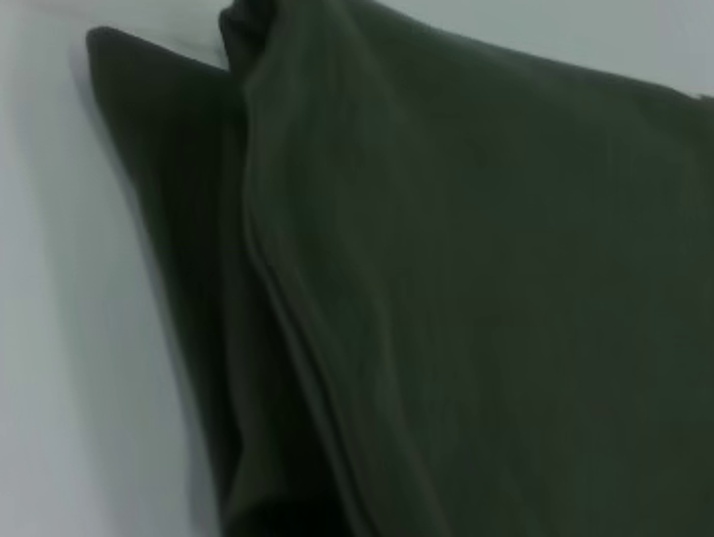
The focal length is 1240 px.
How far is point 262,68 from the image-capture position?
0.936 ft

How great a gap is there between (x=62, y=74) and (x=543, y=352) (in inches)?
5.09

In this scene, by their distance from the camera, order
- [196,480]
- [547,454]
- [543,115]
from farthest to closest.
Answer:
[543,115]
[547,454]
[196,480]

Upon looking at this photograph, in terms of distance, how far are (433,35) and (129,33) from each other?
87mm

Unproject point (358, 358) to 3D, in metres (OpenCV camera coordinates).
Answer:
(0.000, 0.018, 0.250)

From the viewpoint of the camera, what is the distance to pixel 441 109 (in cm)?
33.0

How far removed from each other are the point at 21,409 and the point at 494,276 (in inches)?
5.14

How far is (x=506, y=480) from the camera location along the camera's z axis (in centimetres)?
26.5

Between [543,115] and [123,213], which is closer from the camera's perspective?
[123,213]

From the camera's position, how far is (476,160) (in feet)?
1.077

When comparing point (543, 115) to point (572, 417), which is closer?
point (572, 417)

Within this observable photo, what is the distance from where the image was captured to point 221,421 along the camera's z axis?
239 mm

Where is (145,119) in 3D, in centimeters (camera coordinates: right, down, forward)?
(-4.7, -3.4, 27.7)

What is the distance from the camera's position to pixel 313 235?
266 millimetres

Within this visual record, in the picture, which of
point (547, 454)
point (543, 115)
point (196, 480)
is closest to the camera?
point (196, 480)

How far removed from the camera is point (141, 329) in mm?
243

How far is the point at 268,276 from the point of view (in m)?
0.253

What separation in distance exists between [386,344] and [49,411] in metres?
0.076

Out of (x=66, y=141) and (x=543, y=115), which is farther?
(x=543, y=115)

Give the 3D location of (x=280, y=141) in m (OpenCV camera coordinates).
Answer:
(-0.017, -0.028, 0.276)

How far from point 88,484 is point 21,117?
8.9cm

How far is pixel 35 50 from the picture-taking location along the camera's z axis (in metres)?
0.278
